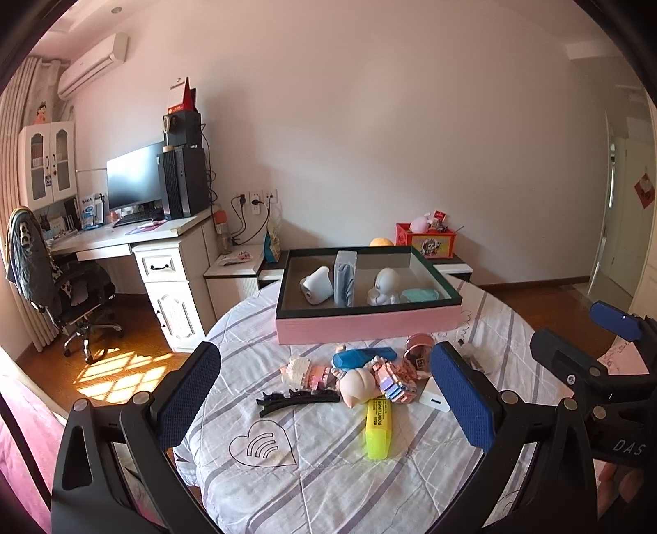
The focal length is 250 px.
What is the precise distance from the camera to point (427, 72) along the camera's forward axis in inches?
43.72

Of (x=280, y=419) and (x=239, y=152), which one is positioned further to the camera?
(x=239, y=152)

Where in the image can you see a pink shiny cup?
(419, 349)

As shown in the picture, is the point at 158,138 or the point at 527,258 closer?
the point at 158,138

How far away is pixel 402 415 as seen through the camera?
23.3 cm

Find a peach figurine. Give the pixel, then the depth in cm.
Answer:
(357, 384), 24.0 cm

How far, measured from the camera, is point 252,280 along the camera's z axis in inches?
47.93

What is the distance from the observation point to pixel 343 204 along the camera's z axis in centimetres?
145.7

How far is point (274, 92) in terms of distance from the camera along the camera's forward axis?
3.845 ft

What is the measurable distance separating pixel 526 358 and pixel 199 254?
1308mm

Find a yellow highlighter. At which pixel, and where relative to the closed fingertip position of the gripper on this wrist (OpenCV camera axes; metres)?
(378, 427), offset (0.054, 0.118, 0.077)

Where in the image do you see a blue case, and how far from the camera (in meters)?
(364,356), 0.278 meters

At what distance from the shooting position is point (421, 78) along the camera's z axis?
3.715ft

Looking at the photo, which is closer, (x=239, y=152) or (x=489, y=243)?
(x=239, y=152)

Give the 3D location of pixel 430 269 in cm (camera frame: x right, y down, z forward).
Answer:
(20.3, -0.2, 45.2)

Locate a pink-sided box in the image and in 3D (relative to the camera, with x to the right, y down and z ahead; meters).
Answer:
[370,329], at (0.066, 0.082, 0.346)

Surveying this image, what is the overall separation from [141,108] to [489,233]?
261.2cm

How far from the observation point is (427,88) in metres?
1.161

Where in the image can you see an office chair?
(74, 296)

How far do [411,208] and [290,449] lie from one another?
1504 mm

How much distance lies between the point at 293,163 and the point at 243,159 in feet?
0.981

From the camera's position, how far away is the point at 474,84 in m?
1.114

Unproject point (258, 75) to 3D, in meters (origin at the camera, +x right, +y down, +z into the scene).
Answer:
(-0.375, -1.136, 1.120)
